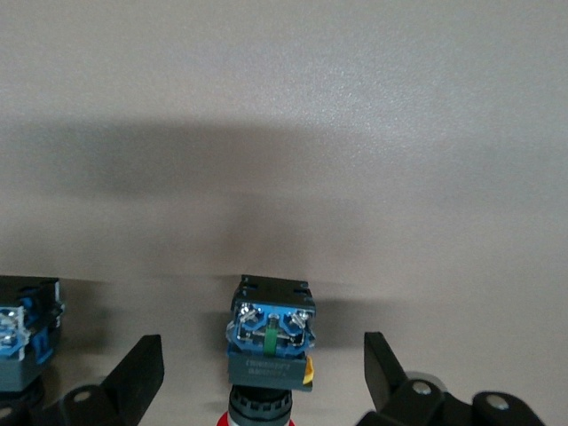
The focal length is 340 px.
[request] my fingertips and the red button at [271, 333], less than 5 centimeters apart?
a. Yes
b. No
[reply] a.
